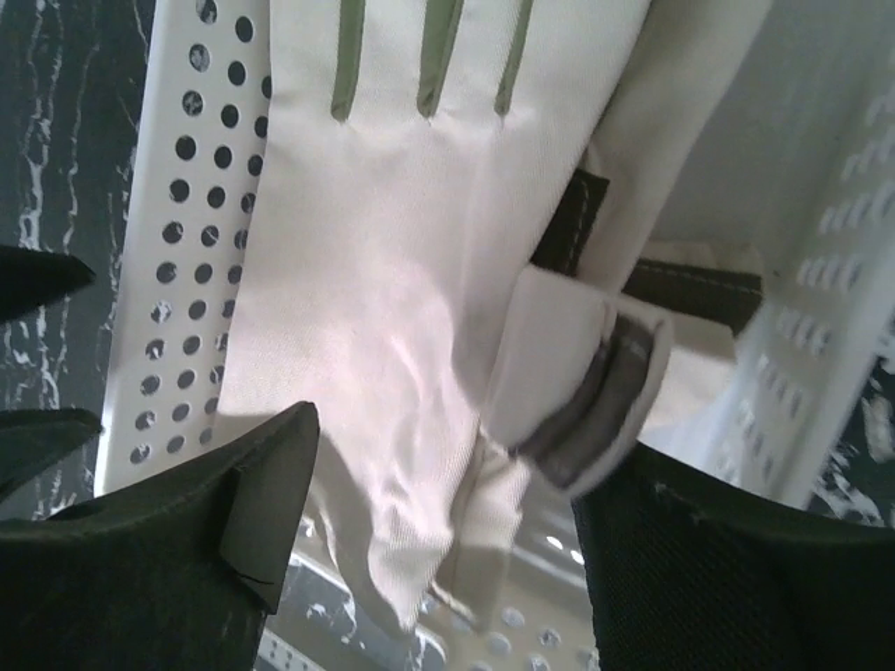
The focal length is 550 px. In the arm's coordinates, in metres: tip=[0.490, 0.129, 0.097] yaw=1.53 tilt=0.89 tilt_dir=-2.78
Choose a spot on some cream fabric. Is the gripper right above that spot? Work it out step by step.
Cream fabric: pixel (399, 222)
Where the gripper would land: (466, 403)
Error right in the image: about -0.033 m
Error up in the image: about 0.058 m
Image right, in the arm's axes = (cos(yaw), sin(yaw)) = (cos(1.53), sin(1.53)) = (0.041, 0.999)
Image up, in the arm's axes = (-sin(yaw), cos(yaw)) = (-0.999, 0.041)
Move = error right * image right + error up * image up = -0.033 * (0.041, 0.999) + 0.058 * (-0.999, 0.041) = (-0.059, -0.031) m
New position = tip + move = (0.490, 0.129) + (-0.059, -0.031) = (0.431, 0.098) m
Length of the move = sqrt((-0.059)^2 + (-0.031)^2) = 0.067 m
Lined up (within 0.02 m)? 0.067 >= 0.02, so no
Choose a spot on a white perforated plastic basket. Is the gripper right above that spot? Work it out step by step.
White perforated plastic basket: pixel (818, 329)
Where the gripper would land: (466, 403)
Error right in the image: about 0.088 m
Error up in the image: about 0.025 m
Image right, in the arm's axes = (cos(yaw), sin(yaw)) = (cos(1.53), sin(1.53)) = (0.041, 0.999)
Image up, in the arm's axes = (-sin(yaw), cos(yaw)) = (-0.999, 0.041)
Move = error right * image right + error up * image up = 0.088 * (0.041, 0.999) + 0.025 * (-0.999, 0.041) = (-0.021, 0.089) m
New position = tip + move = (0.490, 0.129) + (-0.021, 0.089) = (0.469, 0.218) m
Length of the move = sqrt((-0.021)^2 + 0.089^2) = 0.091 m
Lined up (within 0.02 m)? 0.091 >= 0.02, so no
